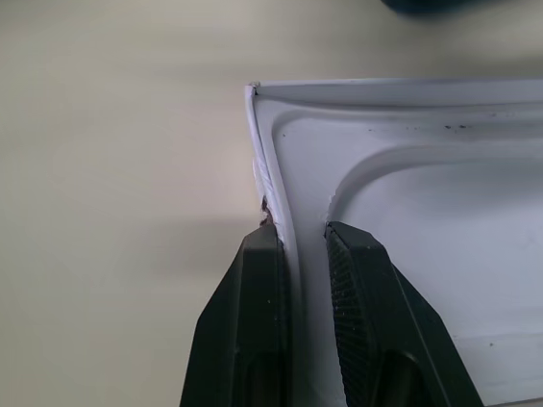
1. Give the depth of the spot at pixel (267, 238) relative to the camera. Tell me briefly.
Approximately 3.1 in.
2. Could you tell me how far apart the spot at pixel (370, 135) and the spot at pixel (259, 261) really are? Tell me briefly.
About 2.5 in.
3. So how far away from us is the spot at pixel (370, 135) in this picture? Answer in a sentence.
I'd estimate 4.6 in.
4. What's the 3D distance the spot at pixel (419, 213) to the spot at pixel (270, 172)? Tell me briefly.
1.9 in or so.
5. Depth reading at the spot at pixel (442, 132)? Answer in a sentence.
It's 4.8 in away.
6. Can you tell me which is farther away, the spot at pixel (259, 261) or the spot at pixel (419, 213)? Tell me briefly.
the spot at pixel (419, 213)
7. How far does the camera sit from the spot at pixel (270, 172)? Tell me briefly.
About 4.0 in.
